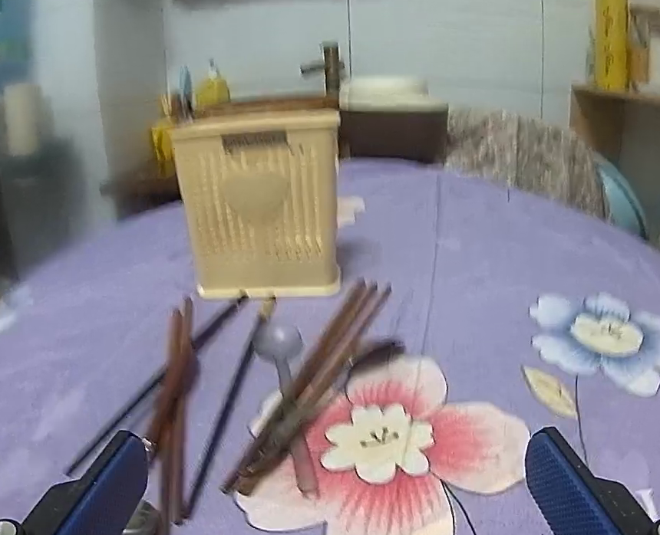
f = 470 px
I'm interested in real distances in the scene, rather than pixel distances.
point-to-point distance the point at x=345, y=235–the point at x=101, y=483 = 0.493 meters
camera-to-point at x=345, y=235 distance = 0.561 meters
distance to the point at x=487, y=173 minus distance to the point at x=146, y=434 = 0.693 meters
real distance the point at x=487, y=173 to the point at x=244, y=59 = 0.852 meters
the point at x=241, y=383 depth from viewpoint = 0.310 meters
the point at x=101, y=483 camera distance = 0.080 meters
the point at x=244, y=59 camera distance = 1.357 meters
